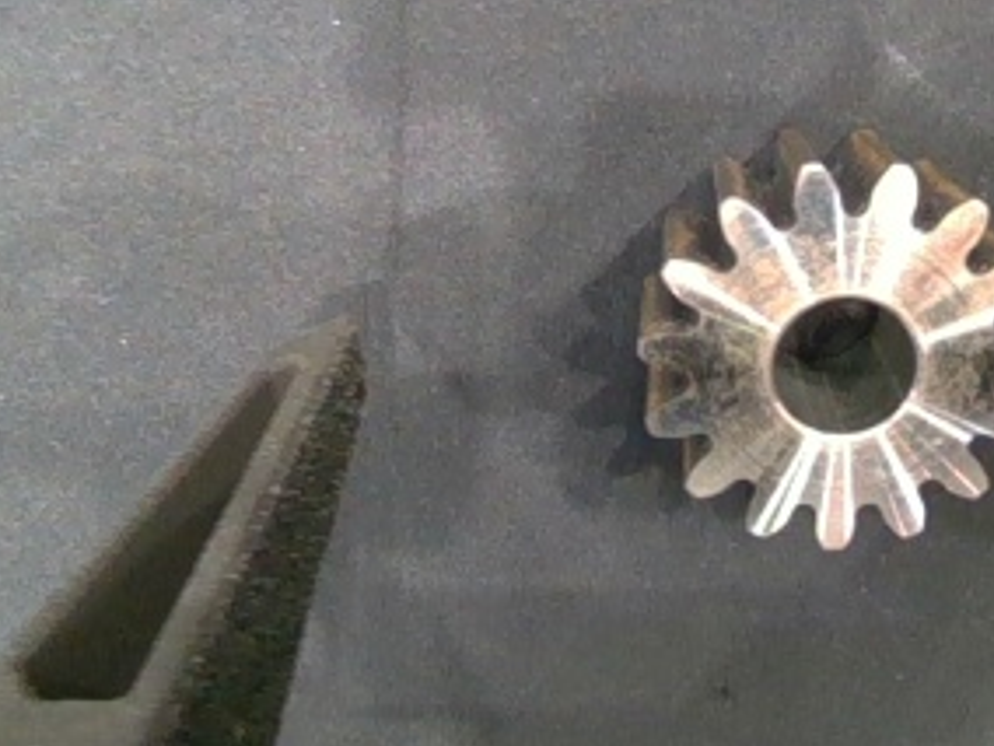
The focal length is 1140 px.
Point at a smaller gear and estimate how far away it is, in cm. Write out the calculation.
Location: (841, 344)
Endpoints: (666, 241), (985, 437)
Size in pixels = √((985 − 666)² + (437 − 241)²) = 374 px
Actual size ≈ 3.8 cm
Depth = focal length × actual size ÷ size in pixels = 1140 × 3.8 ÷ 374 = 11.6 cm
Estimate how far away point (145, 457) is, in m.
0.15
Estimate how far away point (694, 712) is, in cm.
16.0
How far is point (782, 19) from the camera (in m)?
0.13
